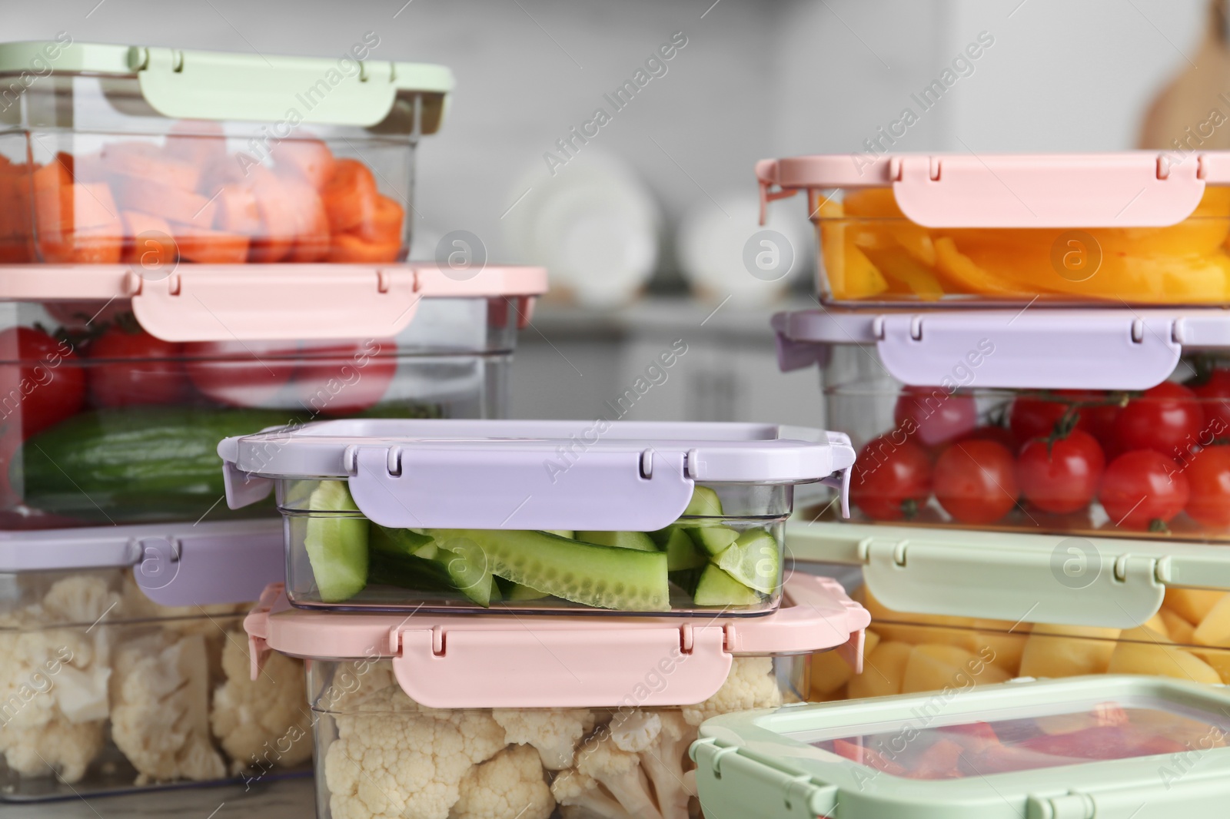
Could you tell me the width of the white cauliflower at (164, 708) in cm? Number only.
3.4

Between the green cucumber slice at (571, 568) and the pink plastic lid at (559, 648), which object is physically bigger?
pink plastic lid

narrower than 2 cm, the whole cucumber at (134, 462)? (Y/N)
N

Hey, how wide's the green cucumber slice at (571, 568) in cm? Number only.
1.8

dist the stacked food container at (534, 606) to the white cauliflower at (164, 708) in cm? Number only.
15.3

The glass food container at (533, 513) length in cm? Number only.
19.0

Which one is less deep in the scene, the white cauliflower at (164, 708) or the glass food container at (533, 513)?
glass food container

